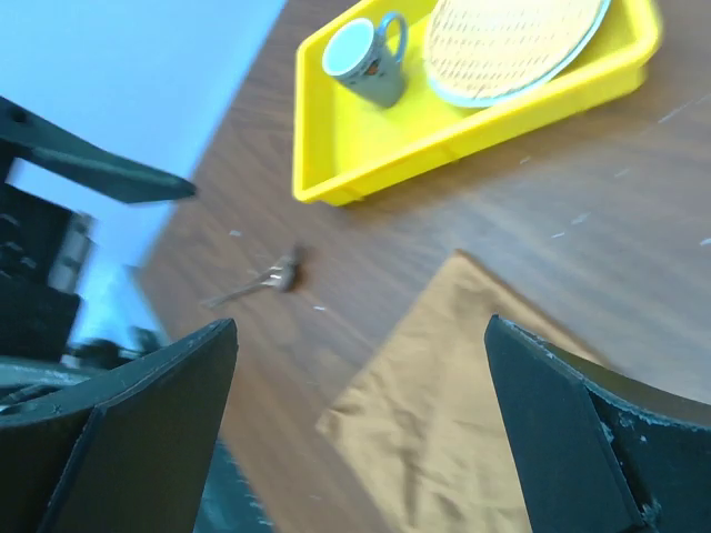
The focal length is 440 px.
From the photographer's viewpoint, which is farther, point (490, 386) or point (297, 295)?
point (297, 295)

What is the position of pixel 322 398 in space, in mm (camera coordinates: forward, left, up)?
(499, 48, -142)

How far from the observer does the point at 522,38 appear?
1.339 feet

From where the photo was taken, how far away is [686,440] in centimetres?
5.7

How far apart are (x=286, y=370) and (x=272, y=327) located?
65 mm

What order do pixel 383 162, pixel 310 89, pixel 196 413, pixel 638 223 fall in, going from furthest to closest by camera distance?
pixel 310 89
pixel 383 162
pixel 638 223
pixel 196 413

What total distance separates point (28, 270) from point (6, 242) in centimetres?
1.8

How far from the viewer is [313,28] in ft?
2.268

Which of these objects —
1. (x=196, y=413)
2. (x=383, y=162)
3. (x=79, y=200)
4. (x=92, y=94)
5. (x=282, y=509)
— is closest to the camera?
(x=196, y=413)

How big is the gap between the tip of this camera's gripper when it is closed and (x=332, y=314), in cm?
37.5

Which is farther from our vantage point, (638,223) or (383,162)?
(383,162)

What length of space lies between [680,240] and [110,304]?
94.6 cm

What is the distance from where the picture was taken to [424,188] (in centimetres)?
48.1

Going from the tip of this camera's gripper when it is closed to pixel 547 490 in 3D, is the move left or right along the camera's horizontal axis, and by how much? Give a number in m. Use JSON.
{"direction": "right", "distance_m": 0.044}

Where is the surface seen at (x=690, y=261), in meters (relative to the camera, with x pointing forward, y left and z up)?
(0.316, -0.238, 0.009)

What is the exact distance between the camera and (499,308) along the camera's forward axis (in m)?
0.395

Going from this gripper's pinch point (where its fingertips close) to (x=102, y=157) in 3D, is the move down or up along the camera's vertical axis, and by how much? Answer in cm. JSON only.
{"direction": "up", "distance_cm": 7.3}

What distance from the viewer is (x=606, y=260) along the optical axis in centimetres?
35.1

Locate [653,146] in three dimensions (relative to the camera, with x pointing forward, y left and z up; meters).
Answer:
(0.349, -0.234, 0.103)

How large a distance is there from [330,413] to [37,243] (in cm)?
33.7

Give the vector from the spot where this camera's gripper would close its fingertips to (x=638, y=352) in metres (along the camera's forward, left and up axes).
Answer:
(0.173, -0.205, -0.041)

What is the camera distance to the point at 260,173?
0.687m

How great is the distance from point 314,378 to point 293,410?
0.049 meters

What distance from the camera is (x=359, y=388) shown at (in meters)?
0.469

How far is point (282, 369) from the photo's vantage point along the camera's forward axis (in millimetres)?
552

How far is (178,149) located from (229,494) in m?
0.599

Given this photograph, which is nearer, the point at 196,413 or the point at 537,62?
the point at 196,413
